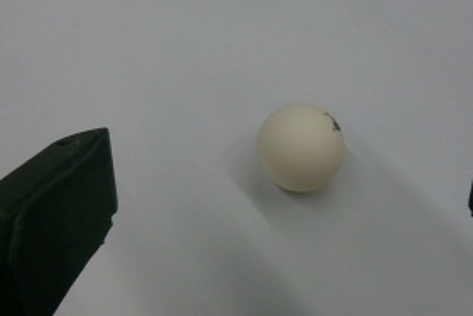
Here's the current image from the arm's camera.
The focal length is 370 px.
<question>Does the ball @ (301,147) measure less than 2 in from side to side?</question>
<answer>Yes</answer>
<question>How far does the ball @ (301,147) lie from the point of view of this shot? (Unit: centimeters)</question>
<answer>15.4 cm</answer>
